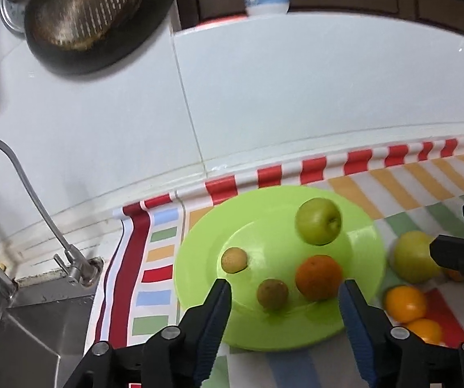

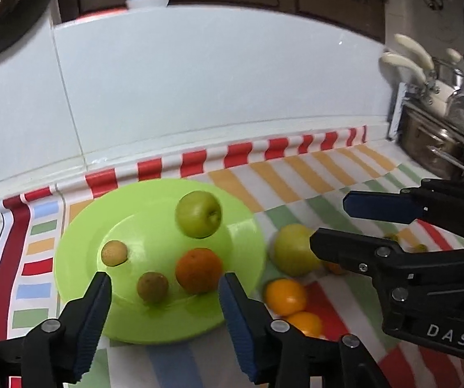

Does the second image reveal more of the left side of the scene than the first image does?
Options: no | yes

no

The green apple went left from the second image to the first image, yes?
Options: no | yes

no

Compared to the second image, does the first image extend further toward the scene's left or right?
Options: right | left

left

